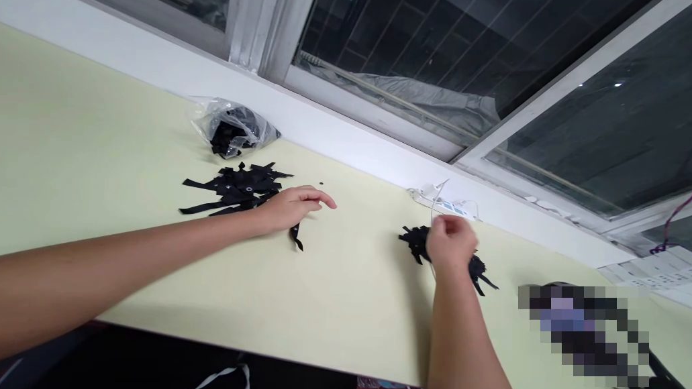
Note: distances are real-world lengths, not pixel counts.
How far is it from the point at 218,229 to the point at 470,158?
0.766 m

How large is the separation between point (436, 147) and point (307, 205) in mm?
602

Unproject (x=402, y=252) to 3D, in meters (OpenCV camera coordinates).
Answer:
(0.116, 0.159, 0.436)

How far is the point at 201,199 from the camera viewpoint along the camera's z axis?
0.327 m

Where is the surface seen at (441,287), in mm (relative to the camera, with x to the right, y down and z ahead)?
(138, 180, 304)

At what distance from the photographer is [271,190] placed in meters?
0.408

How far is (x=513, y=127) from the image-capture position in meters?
0.631

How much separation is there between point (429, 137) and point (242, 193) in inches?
24.95

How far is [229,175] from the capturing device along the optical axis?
0.388 metres

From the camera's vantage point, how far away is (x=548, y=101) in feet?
1.901

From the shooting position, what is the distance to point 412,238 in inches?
19.33

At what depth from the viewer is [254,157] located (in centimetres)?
48.1

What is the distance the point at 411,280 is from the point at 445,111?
0.834 meters

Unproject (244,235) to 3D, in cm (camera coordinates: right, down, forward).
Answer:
(-12.2, 6.7, 25.1)

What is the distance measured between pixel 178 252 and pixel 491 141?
0.822 meters

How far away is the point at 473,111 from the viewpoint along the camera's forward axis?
0.808m

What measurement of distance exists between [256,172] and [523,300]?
0.719m

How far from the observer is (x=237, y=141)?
1.366ft
